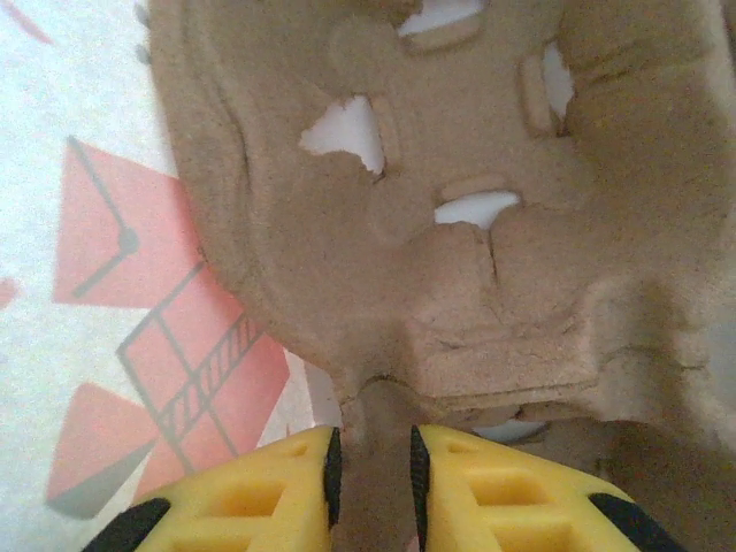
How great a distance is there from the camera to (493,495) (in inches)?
2.81

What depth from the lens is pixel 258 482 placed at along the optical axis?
7.0 centimetres

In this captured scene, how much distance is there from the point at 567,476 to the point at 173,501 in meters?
0.057

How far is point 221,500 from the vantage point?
6.5cm

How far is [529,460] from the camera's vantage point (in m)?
0.073

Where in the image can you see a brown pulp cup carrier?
(460, 230)

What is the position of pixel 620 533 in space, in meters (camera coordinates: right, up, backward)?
(0.030, -0.031, -0.054)

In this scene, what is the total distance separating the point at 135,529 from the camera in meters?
0.056

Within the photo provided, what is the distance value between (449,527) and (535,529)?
11 mm

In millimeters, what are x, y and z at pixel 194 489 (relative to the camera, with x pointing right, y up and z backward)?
(-26, -31, -65)

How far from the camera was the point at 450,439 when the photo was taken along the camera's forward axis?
0.082 meters

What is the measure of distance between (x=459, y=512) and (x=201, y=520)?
34mm

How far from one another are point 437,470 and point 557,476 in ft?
0.059

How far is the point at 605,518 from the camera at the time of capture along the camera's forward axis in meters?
0.057

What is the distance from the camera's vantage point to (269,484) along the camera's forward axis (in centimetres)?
6.9
